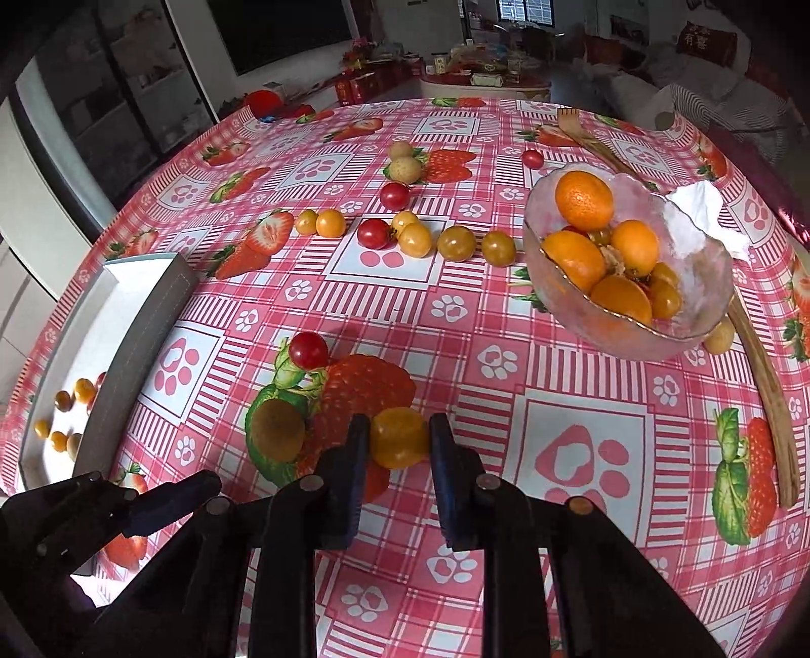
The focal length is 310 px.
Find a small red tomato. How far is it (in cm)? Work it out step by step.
Position in the image: (307, 350)
Edge pixels: (304, 331), (312, 370)
Apparent size = √((312 − 304)² + (370 − 331)²) = 40 px
Real size ≈ 2.0 cm
Depth = focal length × real size ÷ apparent size = 310 × 2.0 ÷ 40 = 15.5 cm
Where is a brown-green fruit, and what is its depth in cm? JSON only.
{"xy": [277, 430], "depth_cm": 12.1}
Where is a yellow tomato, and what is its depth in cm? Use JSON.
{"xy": [399, 440], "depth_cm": 11.0}
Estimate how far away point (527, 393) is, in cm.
13.2
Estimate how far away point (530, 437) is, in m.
0.122
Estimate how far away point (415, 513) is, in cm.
11.4
